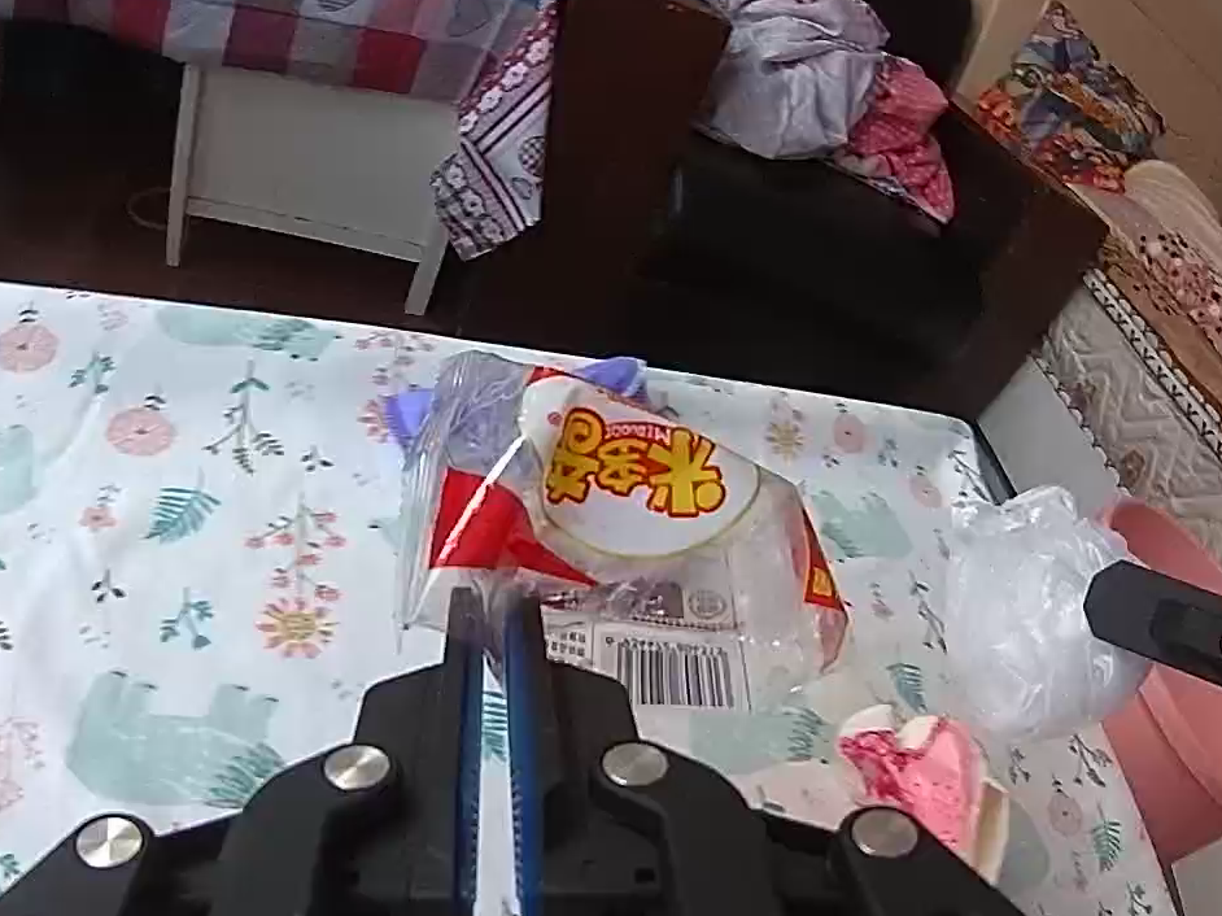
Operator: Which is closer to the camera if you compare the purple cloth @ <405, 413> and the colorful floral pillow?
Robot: the purple cloth
